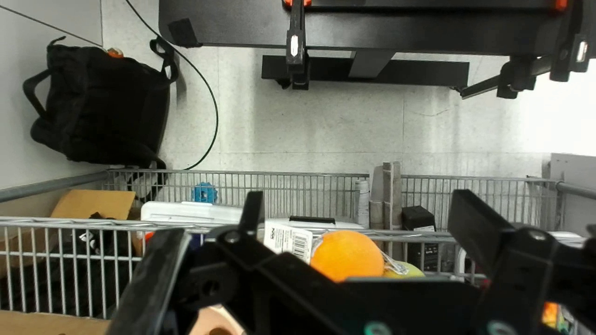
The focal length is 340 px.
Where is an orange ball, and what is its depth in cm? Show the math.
Location: (347, 256)
Opposite edges: (310, 259), (380, 250)
Size in the image = √((380 − 310)² + (259 − 250)²) = 71 px
Actual size ≈ 7.7 cm
Depth = focal length × actual size ÷ size in the image = 340 × 7.7 ÷ 71 = 36.9 cm
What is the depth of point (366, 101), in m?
1.105
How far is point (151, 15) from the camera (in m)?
1.140
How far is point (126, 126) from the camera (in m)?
0.952
